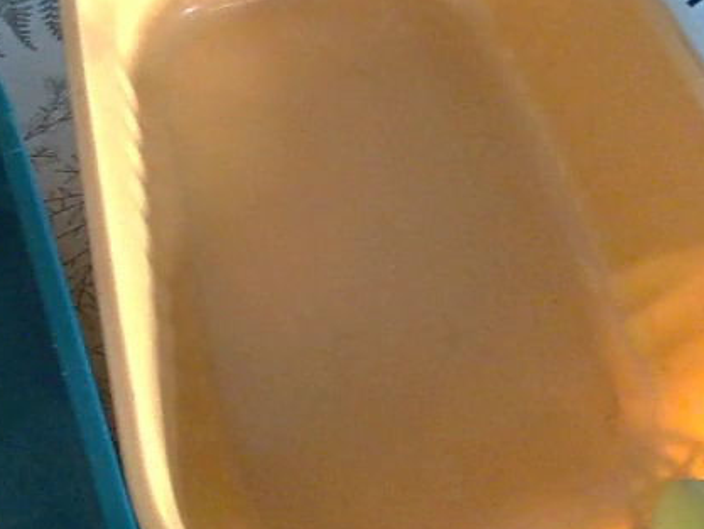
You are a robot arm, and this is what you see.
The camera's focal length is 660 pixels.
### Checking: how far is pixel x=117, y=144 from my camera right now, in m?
Somewhere near 0.185 meters.

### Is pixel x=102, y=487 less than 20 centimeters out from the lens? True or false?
True.

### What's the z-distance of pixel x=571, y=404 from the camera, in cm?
The depth is 20.7 centimeters.

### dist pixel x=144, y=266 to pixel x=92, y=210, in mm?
26 millimeters or so.

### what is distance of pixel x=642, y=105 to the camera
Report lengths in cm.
Depth: 19.0 centimeters.

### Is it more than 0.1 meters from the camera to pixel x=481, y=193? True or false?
True.

